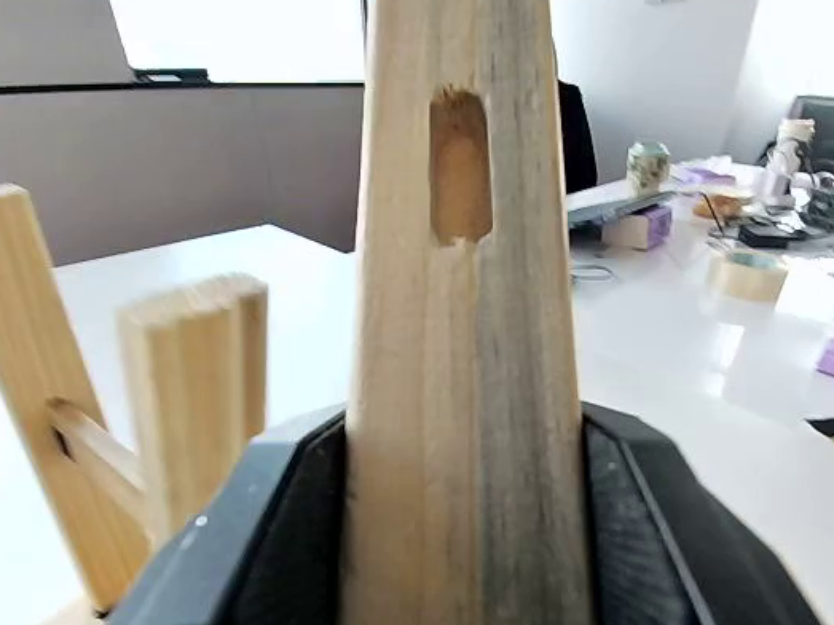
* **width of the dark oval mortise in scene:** 11 millimeters
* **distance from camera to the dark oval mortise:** 93 millimeters
